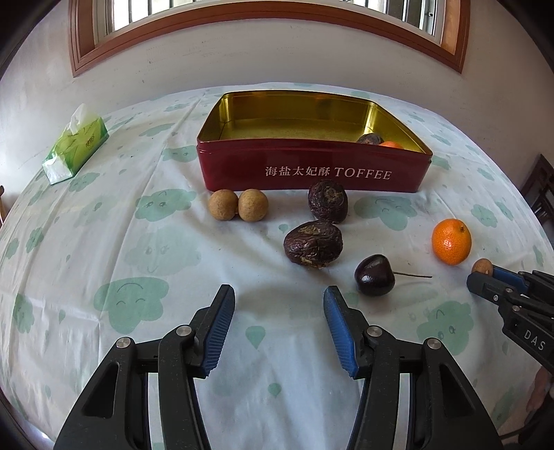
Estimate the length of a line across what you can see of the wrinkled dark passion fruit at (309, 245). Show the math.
Physical size ≈ 3.6 cm
Opposite edges: (284, 250), (341, 239)
Size in pixels = √((341 − 284)² + (250 − 239)²) = 58 px
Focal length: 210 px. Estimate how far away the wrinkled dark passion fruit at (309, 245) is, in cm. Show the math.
Distance = focal length × physical size ÷ size in pixels = 210 × 3.6 ÷ 58 = 13.0 cm
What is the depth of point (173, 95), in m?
0.43
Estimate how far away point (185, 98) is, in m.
0.41
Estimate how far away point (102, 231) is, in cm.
15.6
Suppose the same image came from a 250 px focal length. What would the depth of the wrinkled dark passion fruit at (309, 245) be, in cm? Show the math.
Distance = focal length × physical size ÷ size in pixels = 250 × 3.6 ÷ 58 = 15.5 cm
